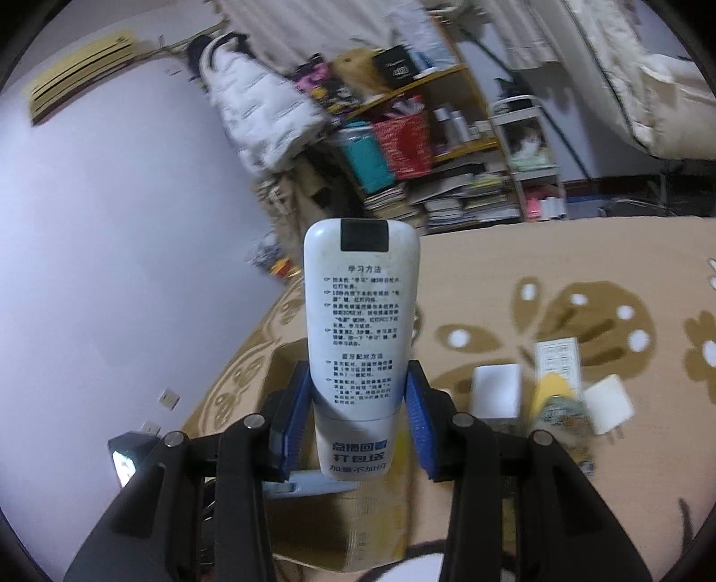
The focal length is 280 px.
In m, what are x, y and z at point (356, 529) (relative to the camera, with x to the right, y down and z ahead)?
(0.001, 0.176, 0.156)

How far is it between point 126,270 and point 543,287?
144.4 centimetres

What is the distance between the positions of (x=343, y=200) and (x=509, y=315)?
46.06 inches

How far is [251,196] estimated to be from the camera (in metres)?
1.383

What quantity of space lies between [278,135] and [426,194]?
2.156ft

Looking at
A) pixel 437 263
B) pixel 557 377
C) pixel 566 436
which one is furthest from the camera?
pixel 437 263

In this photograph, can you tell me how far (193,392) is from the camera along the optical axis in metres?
1.140

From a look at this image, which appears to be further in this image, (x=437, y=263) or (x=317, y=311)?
(x=437, y=263)

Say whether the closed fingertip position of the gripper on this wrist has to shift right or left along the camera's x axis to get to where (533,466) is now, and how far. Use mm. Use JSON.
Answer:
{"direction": "right", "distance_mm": 48}

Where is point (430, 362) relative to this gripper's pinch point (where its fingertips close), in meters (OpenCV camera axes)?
(0.093, 0.046, 0.208)

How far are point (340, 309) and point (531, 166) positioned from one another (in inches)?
41.12

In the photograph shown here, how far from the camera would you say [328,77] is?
2.861ft

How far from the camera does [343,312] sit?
0.094 m

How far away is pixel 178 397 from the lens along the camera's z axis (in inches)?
42.54

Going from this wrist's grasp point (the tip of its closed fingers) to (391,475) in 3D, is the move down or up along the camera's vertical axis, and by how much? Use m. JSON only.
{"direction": "down", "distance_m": 0.124}

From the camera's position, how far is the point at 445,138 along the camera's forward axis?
942 millimetres

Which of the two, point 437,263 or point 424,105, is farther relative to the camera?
point 424,105

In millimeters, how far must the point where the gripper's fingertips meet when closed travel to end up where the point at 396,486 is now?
166

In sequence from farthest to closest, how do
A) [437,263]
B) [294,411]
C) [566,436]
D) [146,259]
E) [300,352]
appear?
[146,259]
[437,263]
[300,352]
[566,436]
[294,411]

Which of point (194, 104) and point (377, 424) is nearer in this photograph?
point (377, 424)

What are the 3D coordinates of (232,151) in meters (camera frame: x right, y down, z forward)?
(-0.698, -0.826, 1.283)

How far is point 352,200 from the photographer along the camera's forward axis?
1329mm

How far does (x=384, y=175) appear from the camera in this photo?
41.84 inches

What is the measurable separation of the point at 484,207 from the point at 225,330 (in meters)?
1.347

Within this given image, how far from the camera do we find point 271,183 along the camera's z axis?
1131mm

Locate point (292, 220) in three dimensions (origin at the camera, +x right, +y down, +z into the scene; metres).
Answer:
(-0.299, -0.367, 1.251)
